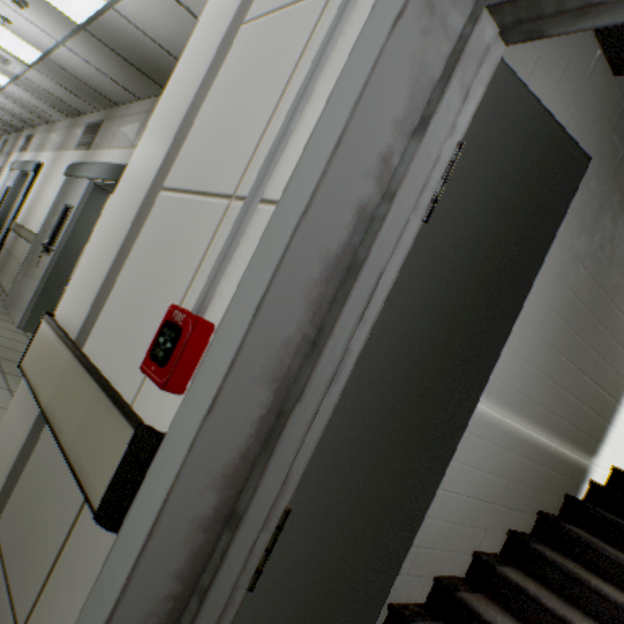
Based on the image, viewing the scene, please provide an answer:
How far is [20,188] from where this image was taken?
12.0 metres

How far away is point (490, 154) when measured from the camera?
108cm

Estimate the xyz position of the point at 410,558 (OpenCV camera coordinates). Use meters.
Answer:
(0.53, 1.32, 2.64)

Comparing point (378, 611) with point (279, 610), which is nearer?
point (279, 610)

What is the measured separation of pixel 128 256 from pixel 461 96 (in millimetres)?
938

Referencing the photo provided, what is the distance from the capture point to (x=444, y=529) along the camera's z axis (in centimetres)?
276

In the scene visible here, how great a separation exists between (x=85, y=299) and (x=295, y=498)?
86 cm

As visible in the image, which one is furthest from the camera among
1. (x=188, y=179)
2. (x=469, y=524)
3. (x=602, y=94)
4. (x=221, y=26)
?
(x=469, y=524)

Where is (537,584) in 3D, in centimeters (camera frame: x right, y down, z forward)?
(133, 161, 285)

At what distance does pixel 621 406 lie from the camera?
12.4ft

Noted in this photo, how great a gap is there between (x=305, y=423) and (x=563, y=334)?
8.53 feet

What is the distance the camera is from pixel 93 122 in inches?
341

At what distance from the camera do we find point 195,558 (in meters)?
0.88

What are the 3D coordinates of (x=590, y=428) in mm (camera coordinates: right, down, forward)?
(2024, 850, 3551)

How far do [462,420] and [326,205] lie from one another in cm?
61

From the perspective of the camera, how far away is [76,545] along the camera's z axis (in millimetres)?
1034

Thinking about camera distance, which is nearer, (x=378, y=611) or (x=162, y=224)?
(x=378, y=611)

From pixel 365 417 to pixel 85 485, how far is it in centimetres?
55

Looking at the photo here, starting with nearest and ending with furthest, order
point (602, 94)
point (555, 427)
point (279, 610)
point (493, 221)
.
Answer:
point (279, 610) → point (493, 221) → point (602, 94) → point (555, 427)

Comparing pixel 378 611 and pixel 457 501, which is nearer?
pixel 378 611

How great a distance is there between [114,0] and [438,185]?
15.6 ft

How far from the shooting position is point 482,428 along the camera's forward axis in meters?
2.75

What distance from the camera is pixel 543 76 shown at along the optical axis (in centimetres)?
238
